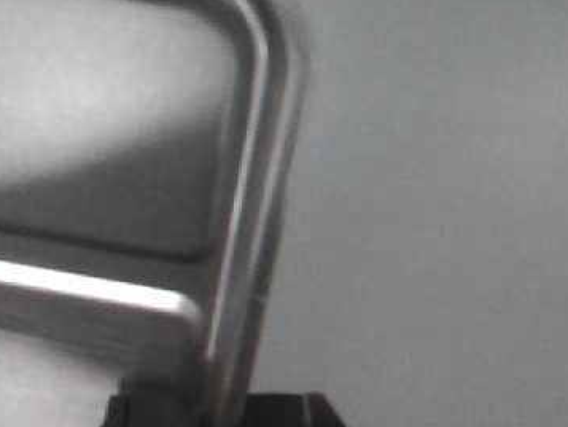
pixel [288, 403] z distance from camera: 105 mm
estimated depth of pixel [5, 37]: 119 mm
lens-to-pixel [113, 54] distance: 119 mm
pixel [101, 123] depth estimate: 121 mm
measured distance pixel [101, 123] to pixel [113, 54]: 11 mm
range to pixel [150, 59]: 119 mm
